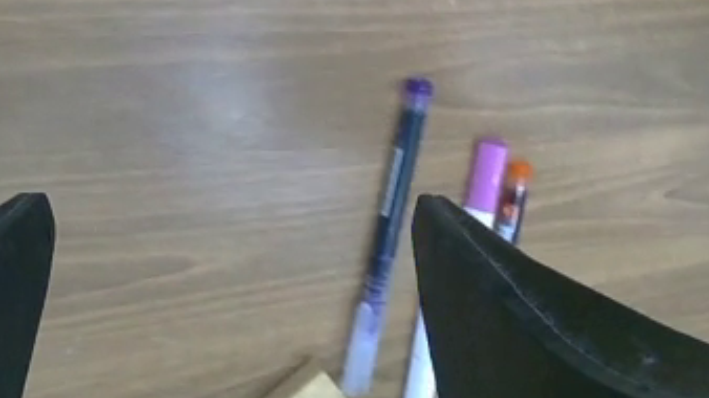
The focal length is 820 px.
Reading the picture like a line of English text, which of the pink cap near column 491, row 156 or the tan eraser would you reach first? the tan eraser
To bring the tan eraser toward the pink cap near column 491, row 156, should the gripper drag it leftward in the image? no
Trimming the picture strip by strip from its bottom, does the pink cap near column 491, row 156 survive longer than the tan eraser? yes
